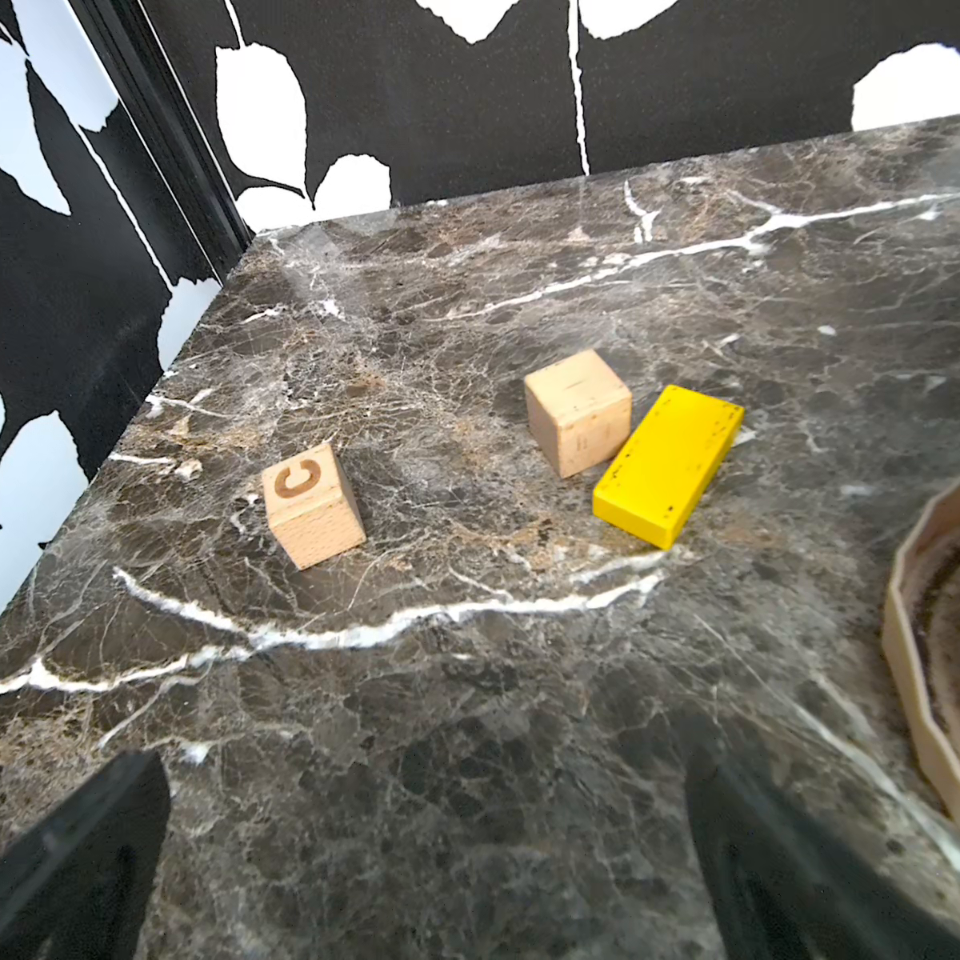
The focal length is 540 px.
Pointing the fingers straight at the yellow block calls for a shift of 8.3 centimeters to the right and 0.3 centimeters up.
